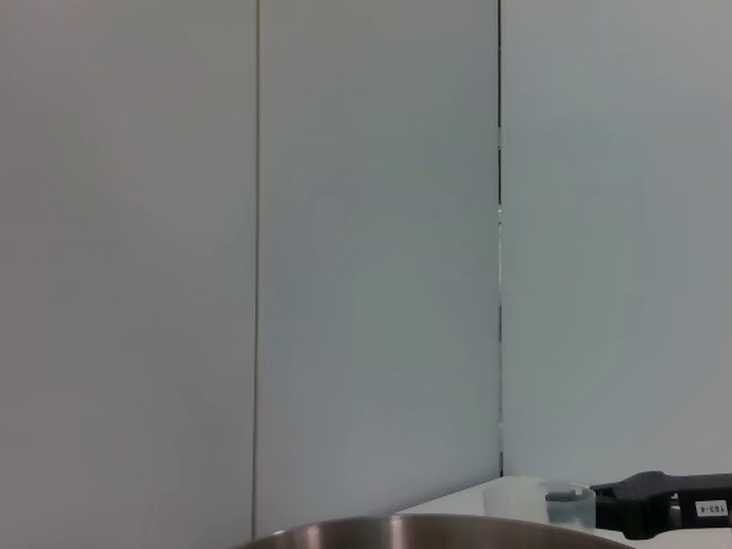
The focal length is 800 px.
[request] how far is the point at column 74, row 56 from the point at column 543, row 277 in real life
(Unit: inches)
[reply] Close to 23.1 in.
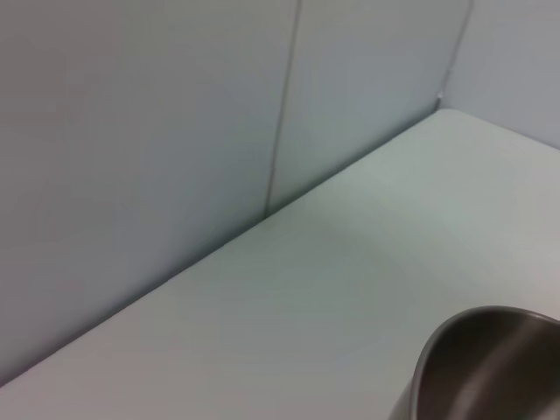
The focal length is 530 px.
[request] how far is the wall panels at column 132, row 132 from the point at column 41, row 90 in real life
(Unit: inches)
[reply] Close to 2.8 in.
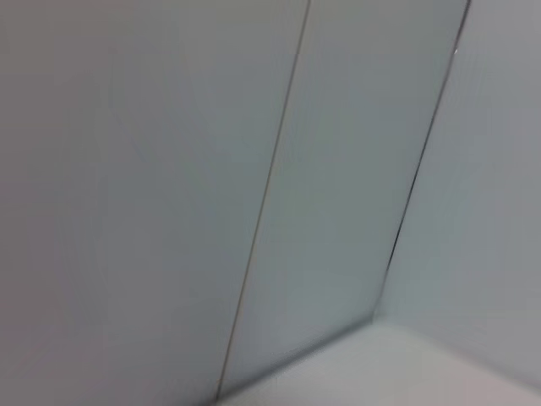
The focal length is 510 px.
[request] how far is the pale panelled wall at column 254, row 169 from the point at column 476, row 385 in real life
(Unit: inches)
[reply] Close to 16.5 in.
